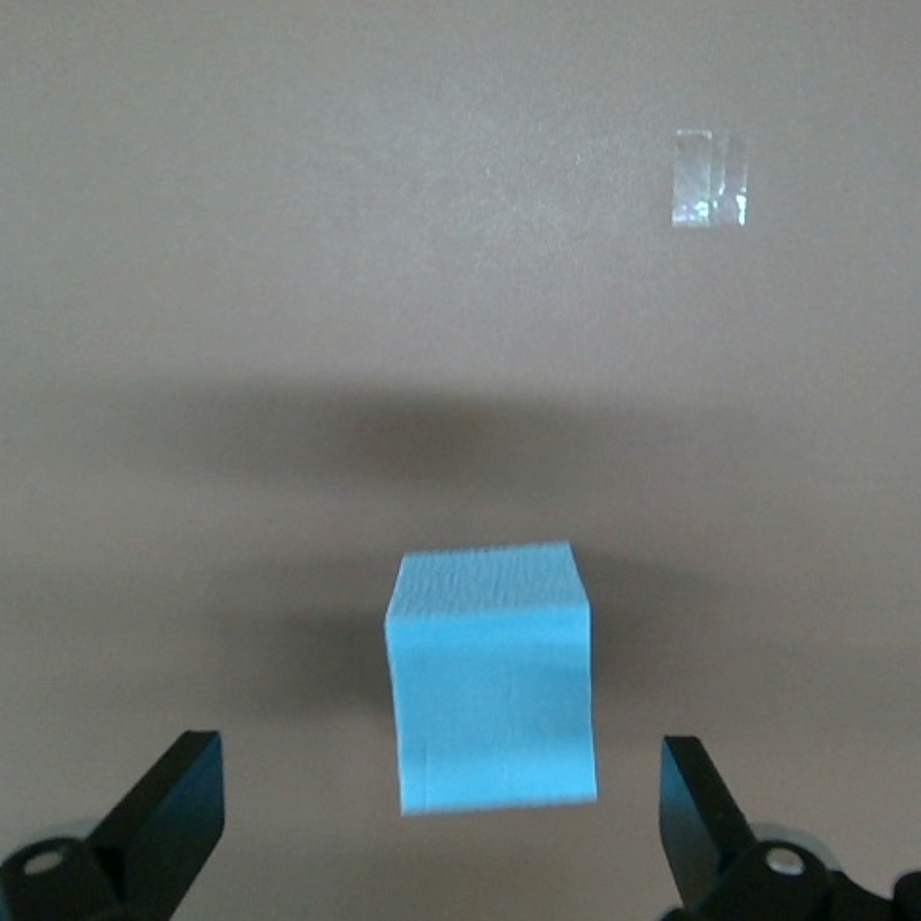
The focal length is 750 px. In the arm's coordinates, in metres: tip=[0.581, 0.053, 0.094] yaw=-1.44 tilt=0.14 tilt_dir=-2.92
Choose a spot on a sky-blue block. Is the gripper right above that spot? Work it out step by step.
Sky-blue block: at (488, 628)
Spot straight below the gripper: (452, 650)
Offset right in the picture: about 0.010 m
Offset up in the picture: about 0.006 m
Picture right, in the arm's axes = (cos(yaw), sin(yaw)) = (cos(-1.44), sin(-1.44)) = (0.130, -0.991)
Picture up, in the arm's axes = (-sin(yaw), cos(yaw)) = (0.991, 0.130)
Move = offset right * picture right + offset up * picture up = 0.010 * (0.130, -0.991) + 0.006 * (0.991, 0.130) = (0.007, -0.009) m
Target = tip + move = (0.581, 0.053) + (0.007, -0.009) = (0.588, 0.044) m
Distance to move = sqrt(0.007^2 + (-0.009)^2) = 0.011 m
Lined up (within 0.02 m)? 0.011 < 0.02, so yes
